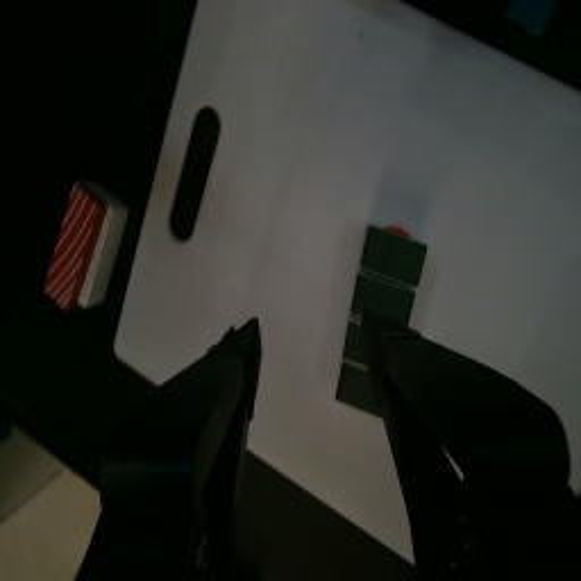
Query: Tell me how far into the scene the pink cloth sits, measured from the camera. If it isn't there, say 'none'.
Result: none
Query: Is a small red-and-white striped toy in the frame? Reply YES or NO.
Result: YES
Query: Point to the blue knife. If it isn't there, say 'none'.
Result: none
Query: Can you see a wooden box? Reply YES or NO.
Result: NO
